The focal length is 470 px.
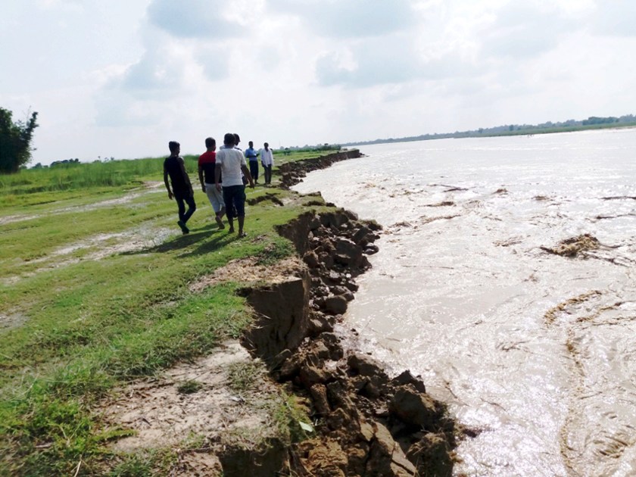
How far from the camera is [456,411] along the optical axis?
5.68 m

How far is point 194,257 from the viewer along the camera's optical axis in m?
7.93

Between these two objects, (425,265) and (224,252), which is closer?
(224,252)

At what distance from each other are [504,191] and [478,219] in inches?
277

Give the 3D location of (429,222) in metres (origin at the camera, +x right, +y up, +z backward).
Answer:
(4.17, 0.58, -17.45)

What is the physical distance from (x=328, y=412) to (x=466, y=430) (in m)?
1.93

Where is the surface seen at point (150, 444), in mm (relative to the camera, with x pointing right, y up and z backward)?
(-1173, -1444, -3270)

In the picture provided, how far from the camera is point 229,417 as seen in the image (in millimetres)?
3645

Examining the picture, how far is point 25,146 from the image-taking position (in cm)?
3731

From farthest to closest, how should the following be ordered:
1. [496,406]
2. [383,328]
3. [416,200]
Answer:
[416,200] → [383,328] → [496,406]

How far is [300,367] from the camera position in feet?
15.6

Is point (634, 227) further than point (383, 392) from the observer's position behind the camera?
Yes

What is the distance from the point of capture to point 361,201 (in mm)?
24219

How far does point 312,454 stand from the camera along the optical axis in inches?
150

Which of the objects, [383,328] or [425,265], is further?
[425,265]

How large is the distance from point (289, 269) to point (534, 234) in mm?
10100

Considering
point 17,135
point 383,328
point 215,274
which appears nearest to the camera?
point 215,274

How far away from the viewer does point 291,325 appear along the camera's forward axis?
6.15 metres

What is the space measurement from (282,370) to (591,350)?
4996 mm

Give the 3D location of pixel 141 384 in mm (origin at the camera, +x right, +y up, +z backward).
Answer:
(-1512, -1246, -3996)

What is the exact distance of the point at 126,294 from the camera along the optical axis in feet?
20.1

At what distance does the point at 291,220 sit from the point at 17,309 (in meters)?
5.76

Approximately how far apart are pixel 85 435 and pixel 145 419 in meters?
0.42
